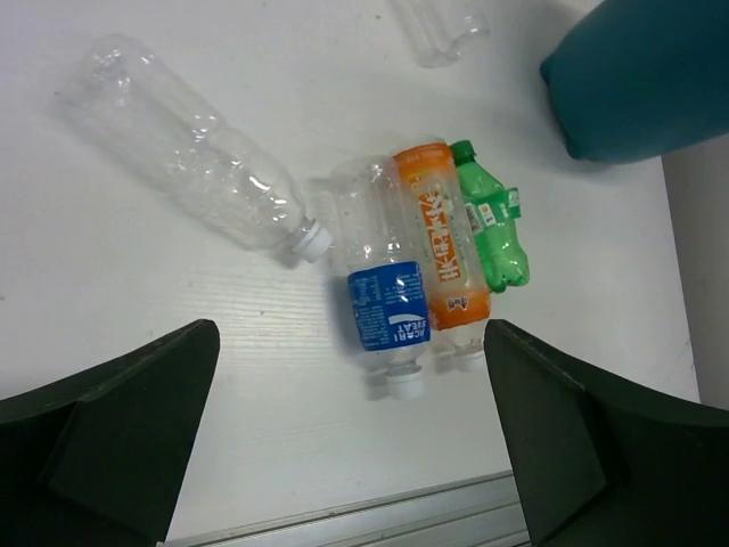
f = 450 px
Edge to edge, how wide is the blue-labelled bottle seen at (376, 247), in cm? around 6 centimetres
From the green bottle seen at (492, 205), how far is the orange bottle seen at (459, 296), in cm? around 11 centimetres
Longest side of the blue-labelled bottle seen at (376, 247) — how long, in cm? around 23 centimetres
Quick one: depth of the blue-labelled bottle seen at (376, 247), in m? around 0.42 metres
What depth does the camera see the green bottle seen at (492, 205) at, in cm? around 44 centimetres
